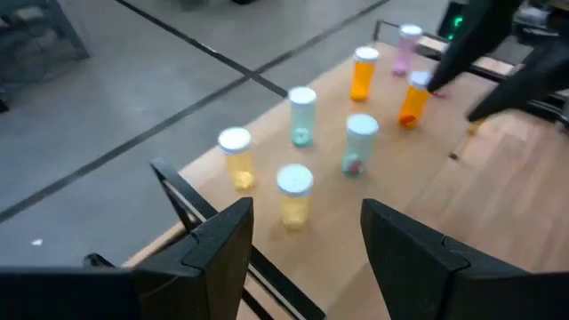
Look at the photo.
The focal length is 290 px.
Suppose a straight sweep across the picture passes the yellow medicine bottle @ (234, 139) and then the pink bottle @ (410, 30). Does it end on the right or left side?
Answer: right
If the photo were mistakenly rotated 180 degrees and then flipped top-to-bottom, which side of centre would the pink bottle @ (410, 30) be on, left or right?
Answer: left
Trimming the image upward from its lower edge, which of the pink bottle @ (410, 30) or the yellow medicine bottle @ (234, 139) is the last to be trimmed off?
Answer: the pink bottle
Under the rule 'ignore the white cap @ (295, 179) unless it is the farther of it and the pink bottle @ (410, 30) from the lens', is the white cap @ (295, 179) ignored?
Answer: yes
With pixel rows counted downward from the top edge, which has the larger row number, the pink bottle @ (410, 30) or the yellow medicine bottle @ (234, 139)?
Answer: the yellow medicine bottle
